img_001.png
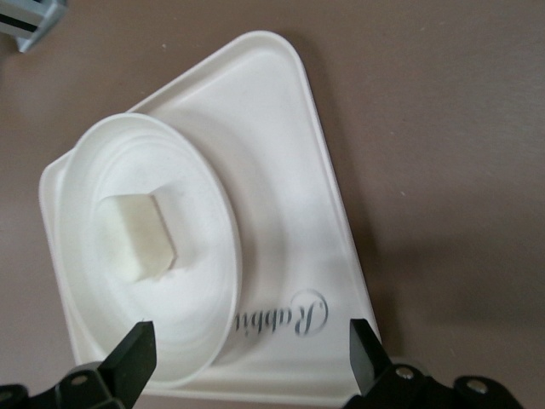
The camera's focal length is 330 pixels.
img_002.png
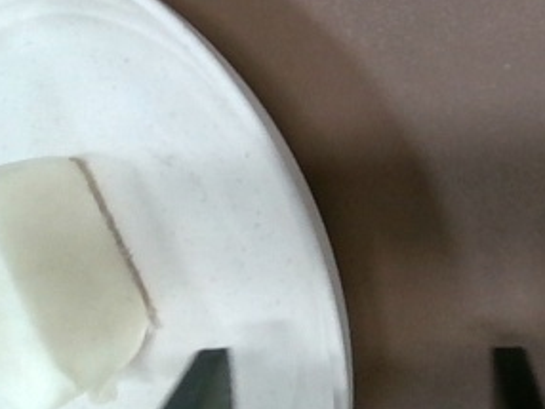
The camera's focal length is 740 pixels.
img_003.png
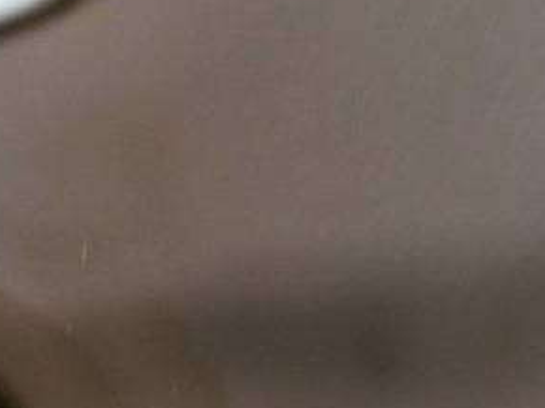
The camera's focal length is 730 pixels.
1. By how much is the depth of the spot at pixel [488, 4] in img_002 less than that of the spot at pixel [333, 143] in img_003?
25 millimetres
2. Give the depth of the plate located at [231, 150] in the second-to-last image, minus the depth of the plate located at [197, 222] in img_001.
-59 millimetres
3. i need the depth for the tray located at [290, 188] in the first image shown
roughly 201 millimetres
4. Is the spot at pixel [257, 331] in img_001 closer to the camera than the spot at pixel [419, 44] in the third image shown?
no
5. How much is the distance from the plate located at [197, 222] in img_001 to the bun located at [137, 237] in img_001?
roughly 42 millimetres
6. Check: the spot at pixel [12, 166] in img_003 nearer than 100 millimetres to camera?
no
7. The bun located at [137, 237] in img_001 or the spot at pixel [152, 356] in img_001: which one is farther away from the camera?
the bun located at [137, 237] in img_001
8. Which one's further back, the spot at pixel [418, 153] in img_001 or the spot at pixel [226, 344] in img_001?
the spot at pixel [226, 344] in img_001
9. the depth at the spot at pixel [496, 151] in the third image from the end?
roughly 150 millimetres
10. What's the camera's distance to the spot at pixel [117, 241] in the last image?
roughly 197 millimetres
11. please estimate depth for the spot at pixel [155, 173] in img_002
roughly 202 millimetres
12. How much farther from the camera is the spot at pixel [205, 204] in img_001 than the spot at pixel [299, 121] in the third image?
60 millimetres
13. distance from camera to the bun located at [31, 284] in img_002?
roughly 196 millimetres
